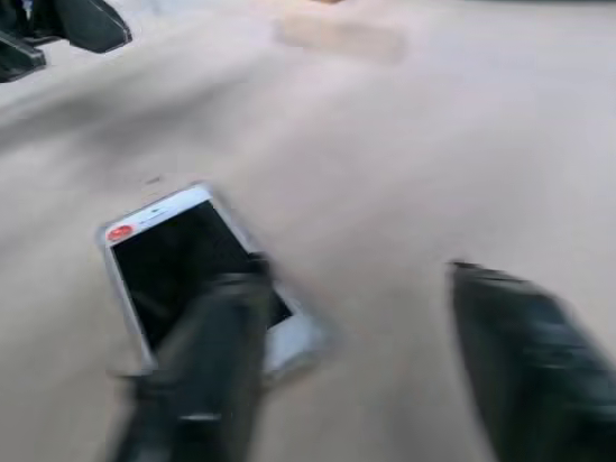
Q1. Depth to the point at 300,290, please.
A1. 168mm

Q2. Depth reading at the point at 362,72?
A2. 299mm

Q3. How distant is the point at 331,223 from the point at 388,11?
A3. 262mm

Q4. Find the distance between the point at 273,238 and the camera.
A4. 195mm

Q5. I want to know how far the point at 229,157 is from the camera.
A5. 250mm

